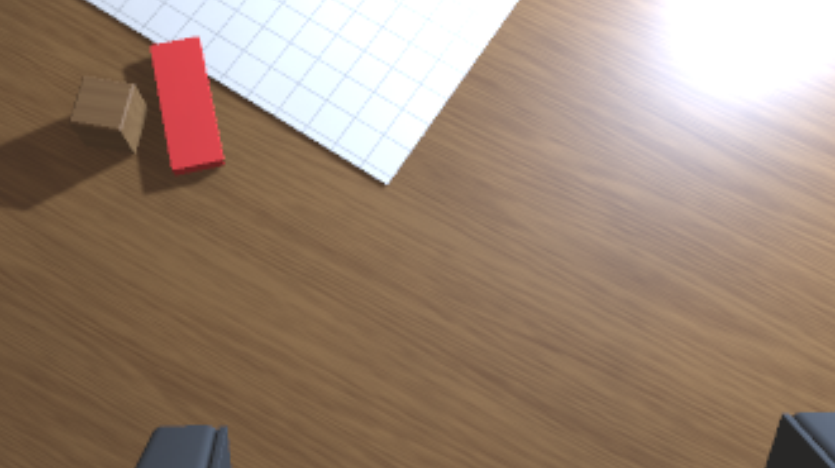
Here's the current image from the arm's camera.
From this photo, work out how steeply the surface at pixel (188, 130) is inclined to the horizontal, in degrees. Approximately 0 deg
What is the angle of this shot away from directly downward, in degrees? Approximately 21 deg
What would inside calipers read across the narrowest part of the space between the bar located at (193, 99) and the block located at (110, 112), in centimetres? Approximately 0.7 cm
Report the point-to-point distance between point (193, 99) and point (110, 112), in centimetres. Approximately 3.8 cm
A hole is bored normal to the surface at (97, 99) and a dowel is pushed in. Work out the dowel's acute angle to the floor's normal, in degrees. Approximately 0 deg
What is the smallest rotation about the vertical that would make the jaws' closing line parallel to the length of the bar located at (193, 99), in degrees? Approximately 78 deg
